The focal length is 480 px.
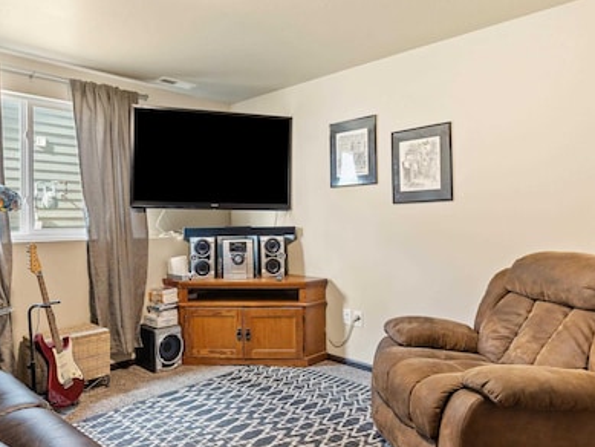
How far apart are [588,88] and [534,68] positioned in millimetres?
307

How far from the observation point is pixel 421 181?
349 cm

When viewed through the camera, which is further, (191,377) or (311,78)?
(311,78)

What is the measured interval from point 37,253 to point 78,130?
94 cm

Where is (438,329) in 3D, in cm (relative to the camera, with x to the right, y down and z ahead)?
(74, 57, 273)

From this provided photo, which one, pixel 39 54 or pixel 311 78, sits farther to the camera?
pixel 311 78

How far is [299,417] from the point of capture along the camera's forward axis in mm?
2817

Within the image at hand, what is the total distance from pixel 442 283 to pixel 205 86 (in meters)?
2.53

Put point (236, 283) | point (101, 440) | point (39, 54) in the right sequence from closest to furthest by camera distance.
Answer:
1. point (101, 440)
2. point (39, 54)
3. point (236, 283)

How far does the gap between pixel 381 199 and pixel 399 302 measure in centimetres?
76

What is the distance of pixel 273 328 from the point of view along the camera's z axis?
381 cm

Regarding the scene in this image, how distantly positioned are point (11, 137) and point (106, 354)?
167cm

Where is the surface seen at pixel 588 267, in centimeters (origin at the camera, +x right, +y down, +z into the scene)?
(130, 20, 241)

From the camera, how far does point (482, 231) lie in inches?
128

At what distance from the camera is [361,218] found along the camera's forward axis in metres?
3.83

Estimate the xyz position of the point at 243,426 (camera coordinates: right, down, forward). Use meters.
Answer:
(-0.30, 1.11, 2.66)

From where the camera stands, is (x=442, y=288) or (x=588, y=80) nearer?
(x=588, y=80)

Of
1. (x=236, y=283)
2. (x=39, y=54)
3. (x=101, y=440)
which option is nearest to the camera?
(x=101, y=440)

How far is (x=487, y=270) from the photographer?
3230 millimetres

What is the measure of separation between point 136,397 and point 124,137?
1944 mm

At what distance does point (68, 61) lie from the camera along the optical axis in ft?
11.1

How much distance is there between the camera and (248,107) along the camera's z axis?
185 inches

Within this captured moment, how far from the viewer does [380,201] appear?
373cm
